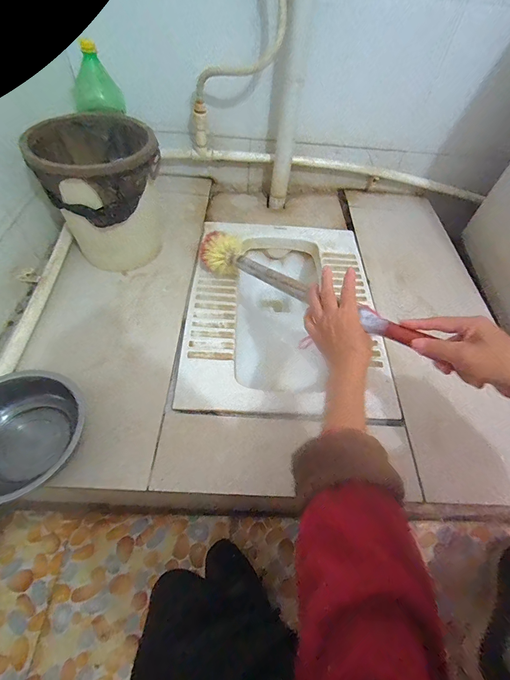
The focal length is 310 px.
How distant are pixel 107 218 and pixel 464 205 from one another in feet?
3.409

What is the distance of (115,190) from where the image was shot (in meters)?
0.543

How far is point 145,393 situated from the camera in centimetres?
54.3

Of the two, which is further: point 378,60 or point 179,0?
point 378,60

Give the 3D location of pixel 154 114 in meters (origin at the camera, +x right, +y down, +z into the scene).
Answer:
(-0.277, -0.622, 0.857)

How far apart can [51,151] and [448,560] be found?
43.78 inches

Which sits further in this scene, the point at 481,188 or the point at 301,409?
the point at 481,188

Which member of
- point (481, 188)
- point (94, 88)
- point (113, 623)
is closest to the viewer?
point (113, 623)

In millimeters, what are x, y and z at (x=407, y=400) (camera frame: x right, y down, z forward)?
(281, 111, 572)

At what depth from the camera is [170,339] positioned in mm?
619

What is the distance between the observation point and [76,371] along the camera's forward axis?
0.560m

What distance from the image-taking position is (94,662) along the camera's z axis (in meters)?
0.489

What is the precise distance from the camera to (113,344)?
606 millimetres

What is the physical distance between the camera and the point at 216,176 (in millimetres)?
973

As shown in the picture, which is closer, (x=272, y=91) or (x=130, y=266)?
(x=130, y=266)

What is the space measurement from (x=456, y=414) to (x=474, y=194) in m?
0.763

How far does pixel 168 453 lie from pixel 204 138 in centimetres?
82.5

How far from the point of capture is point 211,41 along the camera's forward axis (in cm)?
74.5

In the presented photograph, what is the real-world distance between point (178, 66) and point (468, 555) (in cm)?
128.5

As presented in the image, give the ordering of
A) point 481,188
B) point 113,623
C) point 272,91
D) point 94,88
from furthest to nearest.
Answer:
point 481,188, point 272,91, point 94,88, point 113,623

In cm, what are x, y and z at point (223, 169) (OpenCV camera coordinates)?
(-9.5, -51.9, 94.8)

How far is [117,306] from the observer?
657mm

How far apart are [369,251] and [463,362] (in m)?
0.522
